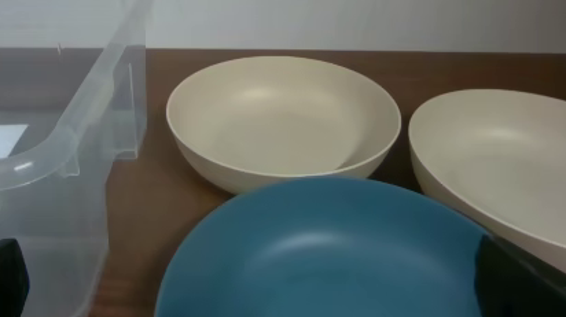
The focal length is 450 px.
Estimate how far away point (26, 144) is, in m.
0.414
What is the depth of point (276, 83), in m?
0.486
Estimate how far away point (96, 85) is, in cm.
24.3
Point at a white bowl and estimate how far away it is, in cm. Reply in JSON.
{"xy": [279, 120], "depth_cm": 46.0}
